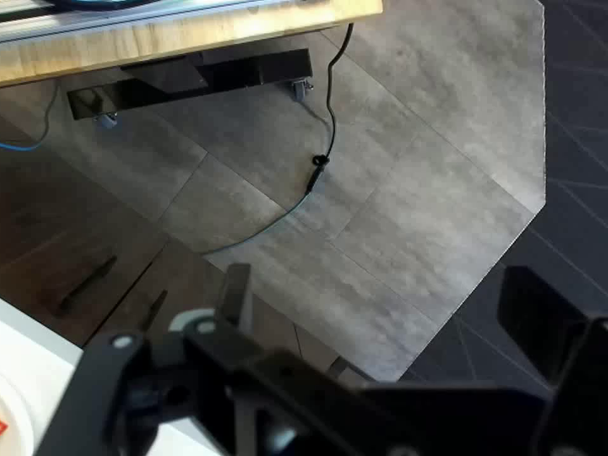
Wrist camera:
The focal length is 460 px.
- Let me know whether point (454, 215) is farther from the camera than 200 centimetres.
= No
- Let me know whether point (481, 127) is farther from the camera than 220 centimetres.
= No
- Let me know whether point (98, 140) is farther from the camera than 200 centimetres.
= No
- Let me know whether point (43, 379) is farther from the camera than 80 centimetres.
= No
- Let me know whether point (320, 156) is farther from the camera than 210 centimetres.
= No
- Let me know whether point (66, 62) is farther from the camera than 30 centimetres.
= Yes
